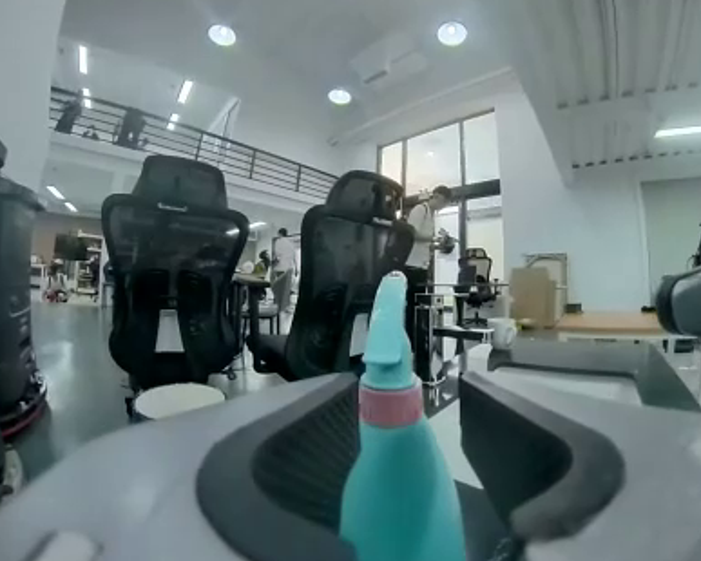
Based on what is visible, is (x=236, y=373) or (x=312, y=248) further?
(x=236, y=373)

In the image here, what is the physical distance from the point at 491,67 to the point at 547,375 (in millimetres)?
5559

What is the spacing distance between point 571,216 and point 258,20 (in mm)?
6503

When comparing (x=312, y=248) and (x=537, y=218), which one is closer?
(x=312, y=248)

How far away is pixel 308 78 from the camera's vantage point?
17.022ft

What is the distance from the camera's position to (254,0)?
3159 millimetres

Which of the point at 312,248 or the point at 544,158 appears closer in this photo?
the point at 312,248

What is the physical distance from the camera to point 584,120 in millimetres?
1961

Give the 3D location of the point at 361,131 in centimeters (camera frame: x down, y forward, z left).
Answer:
(-369.1, 616.1, -16.0)

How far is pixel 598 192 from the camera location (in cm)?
303.0

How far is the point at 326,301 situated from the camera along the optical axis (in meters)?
1.019

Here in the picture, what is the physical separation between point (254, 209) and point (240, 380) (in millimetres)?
5407

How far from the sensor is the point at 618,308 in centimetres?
294.3

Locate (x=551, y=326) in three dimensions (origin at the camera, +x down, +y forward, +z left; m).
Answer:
(0.839, 3.565, -3.082)

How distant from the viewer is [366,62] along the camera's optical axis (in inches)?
169.06

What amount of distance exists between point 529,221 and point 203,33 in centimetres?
705.1

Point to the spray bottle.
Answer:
(403,520)

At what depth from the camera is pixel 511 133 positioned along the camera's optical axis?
13.124 feet
